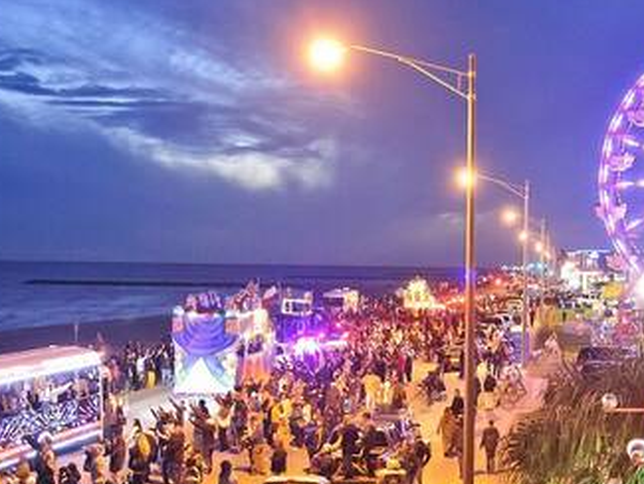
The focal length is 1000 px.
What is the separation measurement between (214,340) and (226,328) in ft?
2.01

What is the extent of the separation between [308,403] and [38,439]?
7.66 m

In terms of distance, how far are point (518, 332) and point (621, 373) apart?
180 ft

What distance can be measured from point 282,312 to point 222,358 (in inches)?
531

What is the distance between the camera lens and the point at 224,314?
3150 cm

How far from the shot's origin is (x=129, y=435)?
27.5 meters

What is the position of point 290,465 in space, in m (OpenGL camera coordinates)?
(-0.77, -5.44, -24.23)

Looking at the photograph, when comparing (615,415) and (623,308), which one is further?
(623,308)

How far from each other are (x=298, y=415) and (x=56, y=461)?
6.58m

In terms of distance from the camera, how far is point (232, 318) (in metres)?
31.8

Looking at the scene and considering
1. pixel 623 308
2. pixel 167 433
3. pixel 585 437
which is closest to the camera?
pixel 585 437

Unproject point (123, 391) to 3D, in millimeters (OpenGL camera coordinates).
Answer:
(-7127, -5430, -36506)

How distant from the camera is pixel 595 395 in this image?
7298 millimetres

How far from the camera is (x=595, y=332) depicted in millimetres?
47563

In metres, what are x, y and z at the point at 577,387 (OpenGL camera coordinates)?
(1.99, -1.13, -7.60)

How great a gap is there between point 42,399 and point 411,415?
9.81 meters

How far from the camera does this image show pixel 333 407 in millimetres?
26961

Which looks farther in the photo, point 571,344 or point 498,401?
point 571,344

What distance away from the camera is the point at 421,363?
152 ft

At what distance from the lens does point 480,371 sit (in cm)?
4100

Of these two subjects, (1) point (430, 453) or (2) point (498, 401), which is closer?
(1) point (430, 453)

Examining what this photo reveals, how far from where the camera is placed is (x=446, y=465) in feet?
79.6

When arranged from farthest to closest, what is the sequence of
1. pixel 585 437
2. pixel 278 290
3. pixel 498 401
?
pixel 278 290 > pixel 498 401 > pixel 585 437
